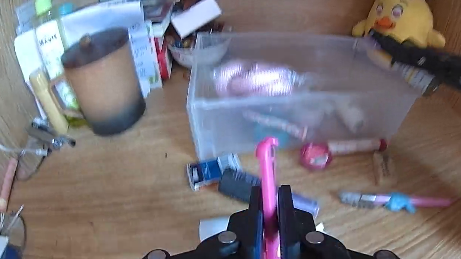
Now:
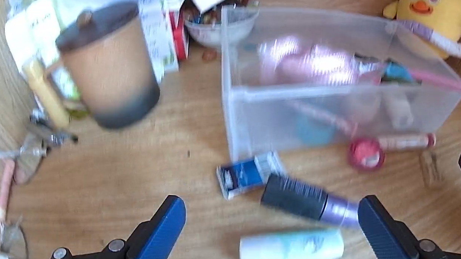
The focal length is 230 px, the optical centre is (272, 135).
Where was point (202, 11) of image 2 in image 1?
[182, 36]
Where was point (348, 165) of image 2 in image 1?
[300, 165]
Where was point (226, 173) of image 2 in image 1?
[194, 169]
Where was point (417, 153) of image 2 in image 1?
[369, 155]
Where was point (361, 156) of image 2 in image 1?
[310, 157]
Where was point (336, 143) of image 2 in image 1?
[291, 146]
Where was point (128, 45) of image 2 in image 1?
[120, 65]
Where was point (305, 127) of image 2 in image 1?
[257, 132]
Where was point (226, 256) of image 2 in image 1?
[188, 235]
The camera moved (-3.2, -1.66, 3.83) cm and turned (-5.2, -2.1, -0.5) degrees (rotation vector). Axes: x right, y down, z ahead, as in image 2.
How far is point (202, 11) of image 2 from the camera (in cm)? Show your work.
Match in image 1: (182, 36)
Lens distortion: too large to triangulate
Estimated depth ≈ 25.2 cm
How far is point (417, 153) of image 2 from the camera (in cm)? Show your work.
Match in image 1: (369, 155)
Lens distortion: too large to triangulate
Estimated depth ≈ 21.4 cm
